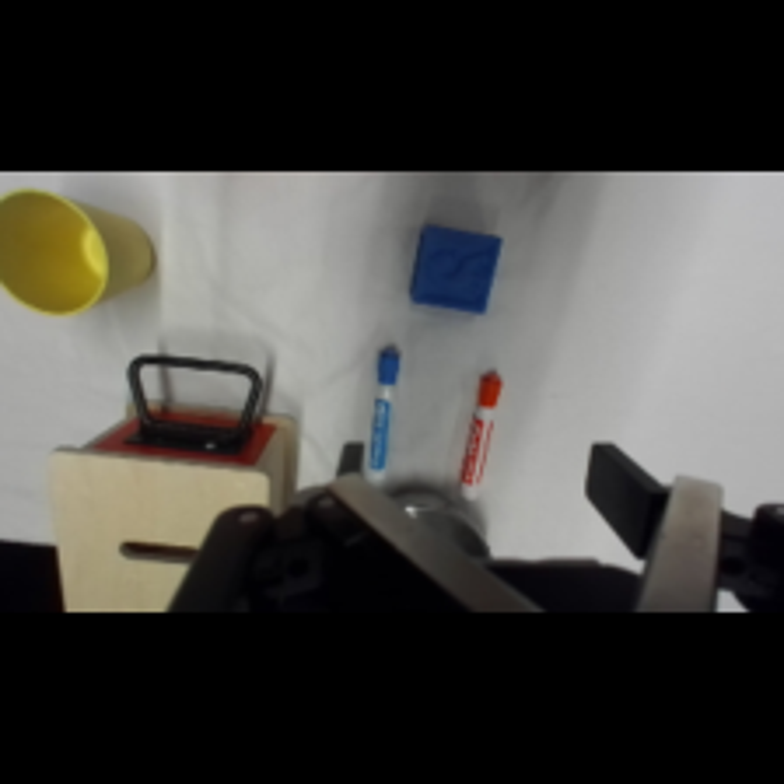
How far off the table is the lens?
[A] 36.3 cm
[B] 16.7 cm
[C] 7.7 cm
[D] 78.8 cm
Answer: [A] 36.3 cm
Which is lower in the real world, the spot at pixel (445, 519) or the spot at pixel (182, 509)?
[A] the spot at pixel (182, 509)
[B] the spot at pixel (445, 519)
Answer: [B] the spot at pixel (445, 519)
